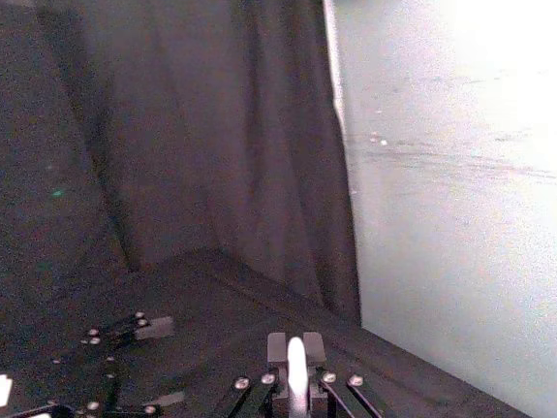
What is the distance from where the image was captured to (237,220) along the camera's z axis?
0.84m

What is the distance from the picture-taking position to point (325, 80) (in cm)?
77.0

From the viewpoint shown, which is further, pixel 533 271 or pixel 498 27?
pixel 533 271

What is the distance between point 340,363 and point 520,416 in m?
0.18

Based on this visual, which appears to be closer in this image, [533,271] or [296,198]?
[533,271]

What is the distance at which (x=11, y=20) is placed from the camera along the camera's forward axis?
56.9 cm

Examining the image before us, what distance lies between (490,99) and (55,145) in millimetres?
712

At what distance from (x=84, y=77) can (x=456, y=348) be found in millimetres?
865

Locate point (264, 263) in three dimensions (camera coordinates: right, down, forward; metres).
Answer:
(-0.032, 0.125, 0.886)

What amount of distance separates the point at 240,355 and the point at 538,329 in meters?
0.49

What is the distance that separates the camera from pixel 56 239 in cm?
67.9

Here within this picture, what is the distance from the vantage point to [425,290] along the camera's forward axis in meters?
0.78

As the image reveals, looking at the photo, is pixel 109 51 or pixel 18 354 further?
pixel 109 51

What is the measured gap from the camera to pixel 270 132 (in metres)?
0.80

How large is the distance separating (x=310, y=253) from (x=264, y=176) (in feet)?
0.70

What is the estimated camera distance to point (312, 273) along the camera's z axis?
0.91 m

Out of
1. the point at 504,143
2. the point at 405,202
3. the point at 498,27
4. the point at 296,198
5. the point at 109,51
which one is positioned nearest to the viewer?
the point at 498,27

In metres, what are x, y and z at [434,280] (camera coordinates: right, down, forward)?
(0.307, 0.141, 0.759)

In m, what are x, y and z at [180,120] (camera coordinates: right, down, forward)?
(-0.193, -0.174, 0.744)

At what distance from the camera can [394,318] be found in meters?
0.88

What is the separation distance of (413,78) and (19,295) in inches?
31.24

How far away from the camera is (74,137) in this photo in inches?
25.85

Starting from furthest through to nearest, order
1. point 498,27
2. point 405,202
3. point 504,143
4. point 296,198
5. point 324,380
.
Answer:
point 296,198 > point 405,202 > point 504,143 > point 498,27 > point 324,380
